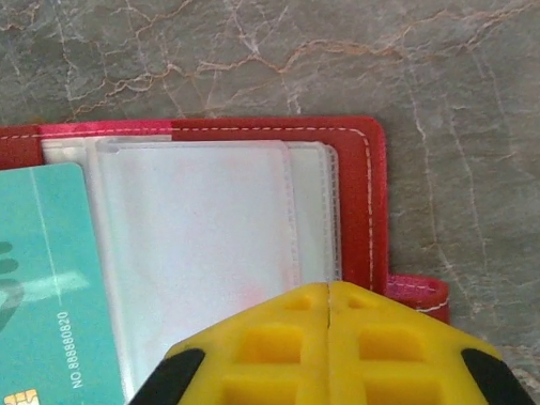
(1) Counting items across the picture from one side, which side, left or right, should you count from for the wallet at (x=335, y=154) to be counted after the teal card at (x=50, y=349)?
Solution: Left
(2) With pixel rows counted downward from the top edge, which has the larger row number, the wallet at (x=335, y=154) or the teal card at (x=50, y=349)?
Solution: The teal card
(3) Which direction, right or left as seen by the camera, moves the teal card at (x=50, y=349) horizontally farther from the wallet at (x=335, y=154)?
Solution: Left
